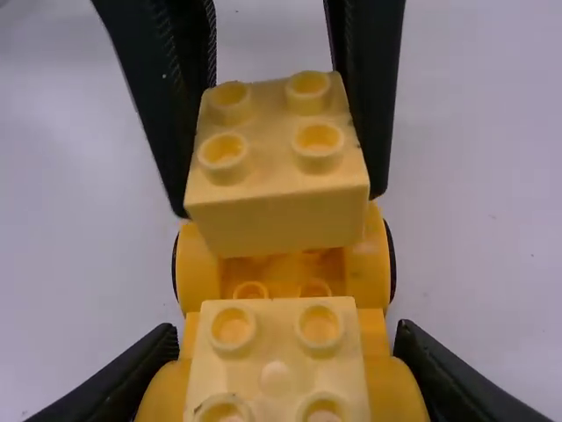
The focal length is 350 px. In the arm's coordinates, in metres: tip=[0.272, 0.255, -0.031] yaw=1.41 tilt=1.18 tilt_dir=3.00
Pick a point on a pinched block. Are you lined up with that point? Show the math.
Pinched block: at (277, 360)
Spot straight below the gripper: (284, 341)
Offset right in the picture ≈ -0.001 m
Offset up in the picture ≈ -0.015 m
Picture right, in the arm's axes = (cos(yaw), sin(yaw)) = (cos(1.41), sin(1.41)) = (0.160, 0.987)
Picture up, in the arm's axes = (-sin(yaw), cos(yaw)) = (-0.987, 0.160)
Move = offset right * picture right + offset up * picture up = -0.001 * (0.160, 0.987) + (-0.015) * (-0.987, 0.160) = (0.015, -0.003) m
New position = tip + move = (0.272, 0.255) + (0.015, -0.003) = (0.287, 0.252) m
Distance to move = sqrt(0.015^2 + (-0.003)^2) = 0.015 m
Lined up (within 0.02 m)? 0.015 < 0.02, so yes
